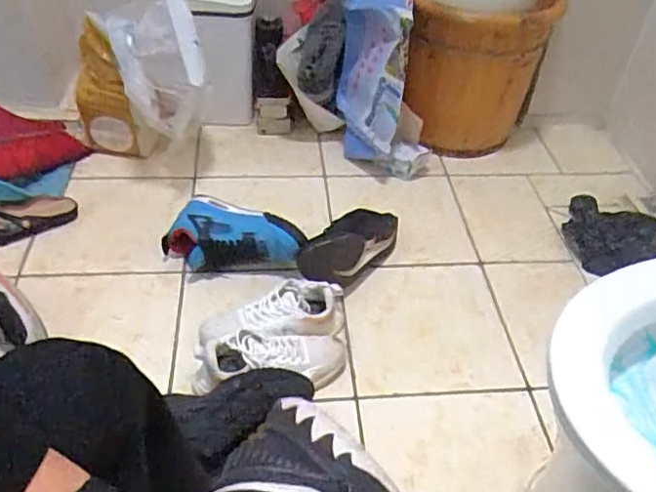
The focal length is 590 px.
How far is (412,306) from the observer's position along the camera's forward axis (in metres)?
1.114

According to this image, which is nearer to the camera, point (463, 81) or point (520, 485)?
point (520, 485)

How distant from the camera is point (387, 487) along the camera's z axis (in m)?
0.402

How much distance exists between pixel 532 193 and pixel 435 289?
1.293 ft

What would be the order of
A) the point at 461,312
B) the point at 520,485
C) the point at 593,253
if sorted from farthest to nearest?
1. the point at 593,253
2. the point at 461,312
3. the point at 520,485

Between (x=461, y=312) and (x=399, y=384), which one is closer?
(x=399, y=384)

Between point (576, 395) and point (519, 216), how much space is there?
32.67 inches

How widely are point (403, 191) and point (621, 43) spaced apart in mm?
650

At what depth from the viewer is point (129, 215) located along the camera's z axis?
1.278 meters

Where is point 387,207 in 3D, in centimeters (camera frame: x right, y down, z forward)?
(13.0, -8.4, 128.4)

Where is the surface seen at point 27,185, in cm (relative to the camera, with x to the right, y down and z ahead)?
(-63.9, -12.8, 127.8)

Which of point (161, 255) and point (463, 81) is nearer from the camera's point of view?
point (161, 255)

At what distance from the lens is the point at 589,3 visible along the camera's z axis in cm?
132.9

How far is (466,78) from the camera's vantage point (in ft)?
4.243

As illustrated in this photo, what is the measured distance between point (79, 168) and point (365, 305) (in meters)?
0.737

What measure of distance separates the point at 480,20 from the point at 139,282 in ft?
2.834

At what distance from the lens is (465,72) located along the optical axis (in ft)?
4.197

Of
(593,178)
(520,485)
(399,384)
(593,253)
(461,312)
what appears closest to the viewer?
(520,485)

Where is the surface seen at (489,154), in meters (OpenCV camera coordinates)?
(0.406, -0.229, 1.462)

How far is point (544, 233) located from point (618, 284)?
66.7 cm

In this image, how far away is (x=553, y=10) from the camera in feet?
3.902

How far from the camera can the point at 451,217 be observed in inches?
50.92

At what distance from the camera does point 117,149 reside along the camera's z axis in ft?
4.515
